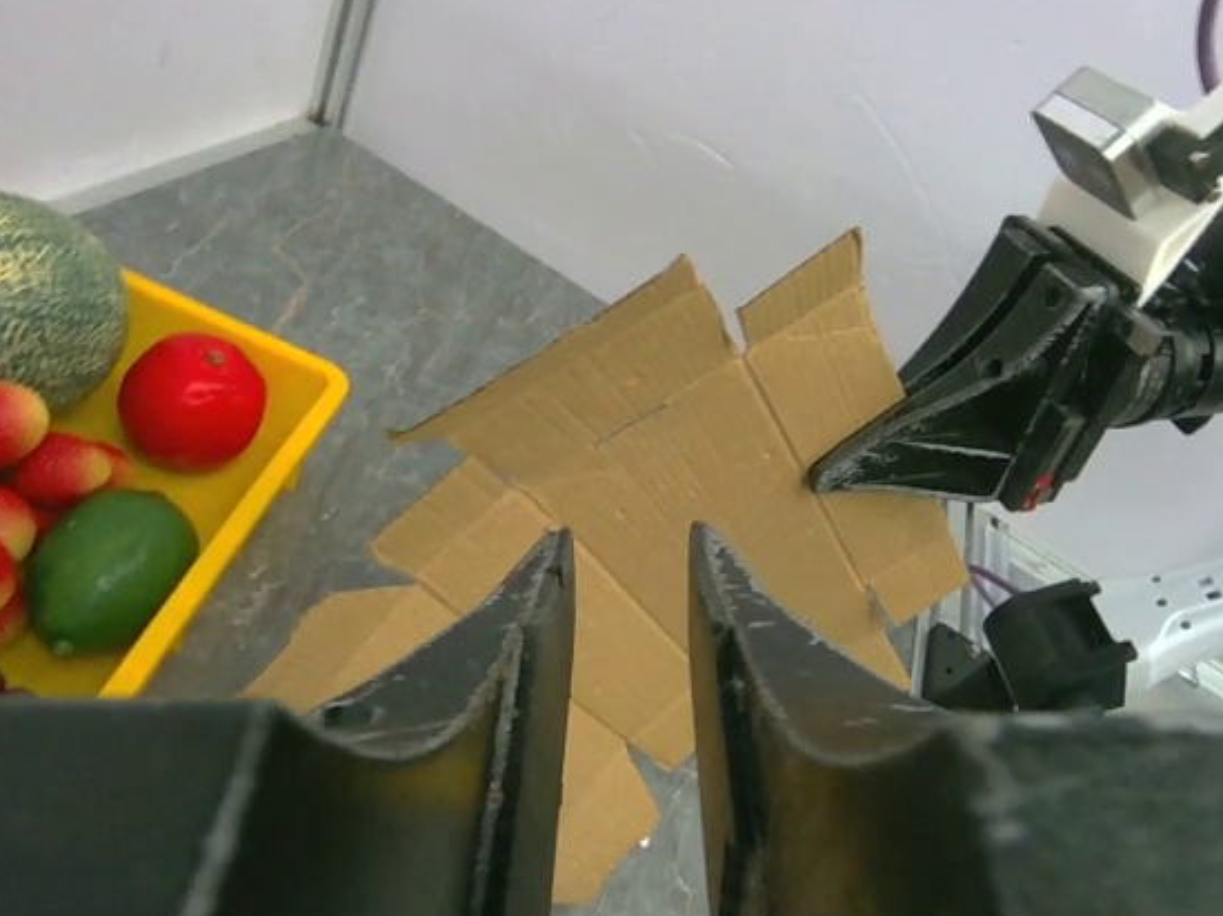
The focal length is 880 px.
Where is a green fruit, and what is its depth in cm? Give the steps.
Pixel: (110, 563)
Endpoints: (52, 529), (157, 612)
Apparent size = √((157 - 52)² + (612 - 529)²) = 134 px
Real size ≈ 5.9 cm
Depth = focal length · real size / apparent size = 880 · 5.9 / 134 = 38.7 cm
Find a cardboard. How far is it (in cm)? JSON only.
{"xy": [639, 430], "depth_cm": 30.3}
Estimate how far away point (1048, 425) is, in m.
0.332
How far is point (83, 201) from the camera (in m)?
0.630
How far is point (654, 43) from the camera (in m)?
0.764
